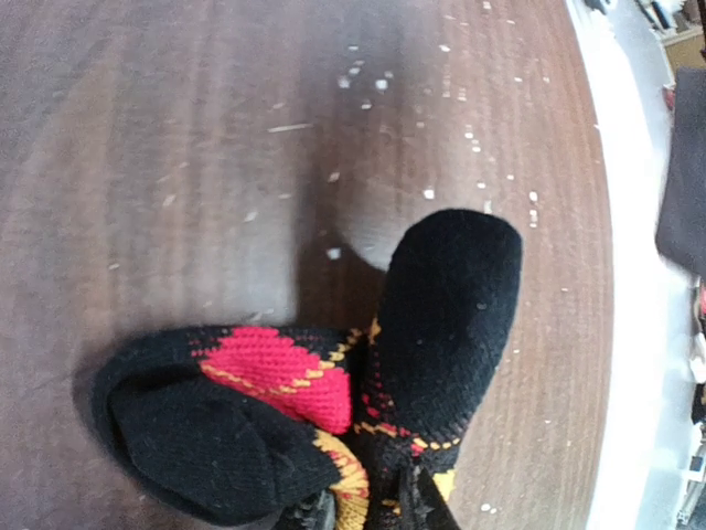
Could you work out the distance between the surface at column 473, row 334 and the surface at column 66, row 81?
Estimated: 4.6 in.
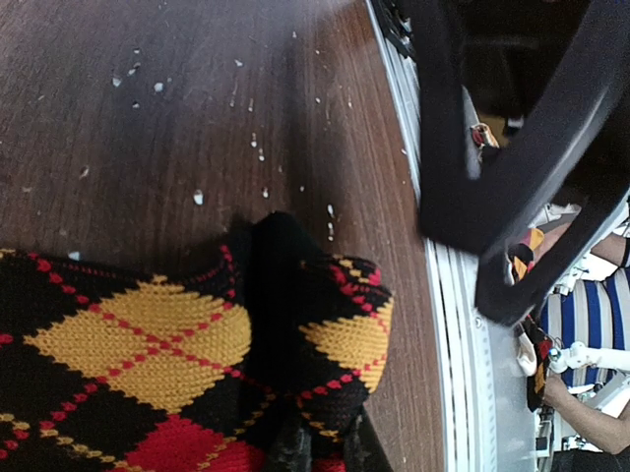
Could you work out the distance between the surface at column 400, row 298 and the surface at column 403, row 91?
Estimated: 8.4 in.
